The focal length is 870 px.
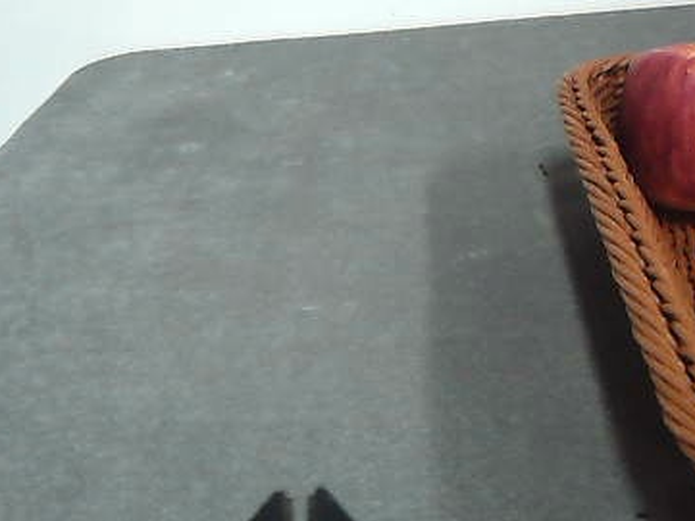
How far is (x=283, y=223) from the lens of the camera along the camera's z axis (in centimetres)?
44.5

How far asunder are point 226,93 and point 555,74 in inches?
9.08

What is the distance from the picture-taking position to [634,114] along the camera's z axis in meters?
0.381

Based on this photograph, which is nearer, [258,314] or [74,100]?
[258,314]

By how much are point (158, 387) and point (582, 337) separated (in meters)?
0.165

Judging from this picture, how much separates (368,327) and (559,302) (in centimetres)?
7.8

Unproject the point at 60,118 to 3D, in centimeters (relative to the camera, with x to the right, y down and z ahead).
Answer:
(-21.1, -10.5, 64.2)

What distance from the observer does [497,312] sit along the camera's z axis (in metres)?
0.361

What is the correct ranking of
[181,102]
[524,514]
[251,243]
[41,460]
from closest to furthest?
[524,514], [41,460], [251,243], [181,102]

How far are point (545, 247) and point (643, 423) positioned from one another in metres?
0.121

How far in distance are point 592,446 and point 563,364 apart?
1.76 inches

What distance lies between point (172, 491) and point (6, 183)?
0.309 meters

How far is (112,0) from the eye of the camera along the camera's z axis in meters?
0.709

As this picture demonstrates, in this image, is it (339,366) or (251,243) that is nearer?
(339,366)

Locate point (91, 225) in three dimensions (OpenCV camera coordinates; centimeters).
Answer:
(-13.7, -1.9, 46.2)

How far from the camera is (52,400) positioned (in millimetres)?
332

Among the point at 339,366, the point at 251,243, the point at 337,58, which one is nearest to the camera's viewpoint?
the point at 339,366

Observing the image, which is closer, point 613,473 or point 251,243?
point 613,473

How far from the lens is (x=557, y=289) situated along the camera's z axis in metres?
0.371

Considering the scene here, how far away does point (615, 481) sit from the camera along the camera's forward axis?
0.906 feet

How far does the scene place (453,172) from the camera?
0.480 meters

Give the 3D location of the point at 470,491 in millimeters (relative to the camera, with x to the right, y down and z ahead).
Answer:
(39, 73, 277)

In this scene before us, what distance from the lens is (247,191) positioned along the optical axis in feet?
1.579
